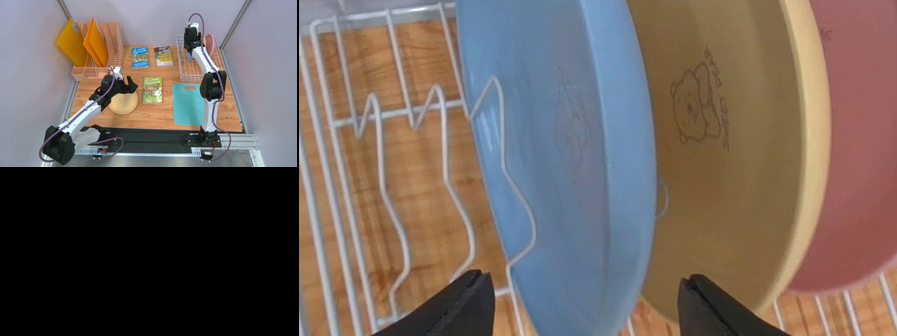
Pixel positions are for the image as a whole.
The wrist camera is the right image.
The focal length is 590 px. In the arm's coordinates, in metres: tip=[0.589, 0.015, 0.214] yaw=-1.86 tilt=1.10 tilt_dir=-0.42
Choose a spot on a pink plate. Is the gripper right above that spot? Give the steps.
Pink plate: at (883, 82)
Where the gripper would land: (503, 315)
Gap right in the picture ≈ 0.131 m
Gap up in the picture ≈ 0.085 m
Picture right, in the arm's axes = (cos(yaw), sin(yaw)) = (cos(-1.86), sin(-1.86)) = (-0.285, -0.958)
Picture up, in the arm's axes = (-sin(yaw), cos(yaw)) = (0.958, -0.285)
Move = gap right × picture right + gap up × picture up = 0.131 × (-0.285, -0.958) + 0.085 × (0.958, -0.285) = (0.044, -0.150) m
Target = tip + move = (0.589, 0.015) + (0.044, -0.150) = (0.633, -0.135) m
Distance to move = √(0.044² + (-0.150)²) = 0.156 m
Lined up (within 0.02 m)? 0.156 ≥ 0.02, so no
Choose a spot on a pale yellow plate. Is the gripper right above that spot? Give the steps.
Pale yellow plate: at (719, 123)
Where the gripper would land: (503, 315)
Gap right in the picture ≈ 0.077 m
Gap up in the picture ≈ 0.076 m
Picture right, in the arm's axes = (cos(yaw), sin(yaw)) = (cos(-1.86), sin(-1.86)) = (-0.285, -0.958)
Picture up, in the arm's axes = (-sin(yaw), cos(yaw)) = (0.958, -0.285)
Move = gap right × picture right + gap up × picture up = 0.077 × (-0.285, -0.958) + 0.076 × (0.958, -0.285) = (0.051, -0.095) m
Target = tip + move = (0.589, 0.015) + (0.051, -0.095) = (0.640, -0.080) m
Distance to move = √(0.051² + (-0.095)²) = 0.108 m
Lined up (within 0.02 m)? 0.108 ≥ 0.02, so no
